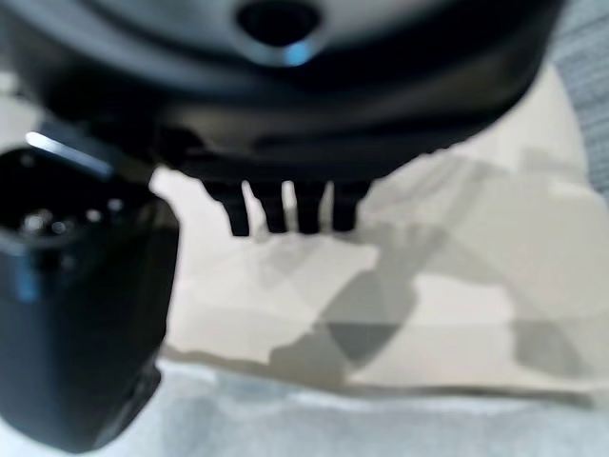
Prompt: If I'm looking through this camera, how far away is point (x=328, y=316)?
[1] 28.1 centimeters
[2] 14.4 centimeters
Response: [2]

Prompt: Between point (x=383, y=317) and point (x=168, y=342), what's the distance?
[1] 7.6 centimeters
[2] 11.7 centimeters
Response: [2]

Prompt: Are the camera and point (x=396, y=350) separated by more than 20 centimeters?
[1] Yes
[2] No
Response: [2]

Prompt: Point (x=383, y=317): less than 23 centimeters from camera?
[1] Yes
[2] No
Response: [1]

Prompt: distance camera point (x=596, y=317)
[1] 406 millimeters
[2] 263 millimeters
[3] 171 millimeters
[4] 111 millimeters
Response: [4]

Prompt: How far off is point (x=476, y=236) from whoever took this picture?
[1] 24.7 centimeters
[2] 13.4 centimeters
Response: [2]

